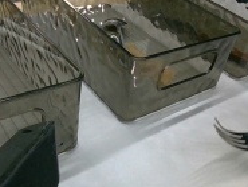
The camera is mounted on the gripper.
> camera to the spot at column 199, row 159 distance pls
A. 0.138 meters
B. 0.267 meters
B
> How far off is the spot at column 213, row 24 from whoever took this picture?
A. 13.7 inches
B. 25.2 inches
A
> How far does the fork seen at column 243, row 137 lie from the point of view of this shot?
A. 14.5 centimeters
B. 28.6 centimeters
B
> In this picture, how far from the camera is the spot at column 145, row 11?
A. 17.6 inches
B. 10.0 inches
A
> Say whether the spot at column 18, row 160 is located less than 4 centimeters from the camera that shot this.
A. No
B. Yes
A
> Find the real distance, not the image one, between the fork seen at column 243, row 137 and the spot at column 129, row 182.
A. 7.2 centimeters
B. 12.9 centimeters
B
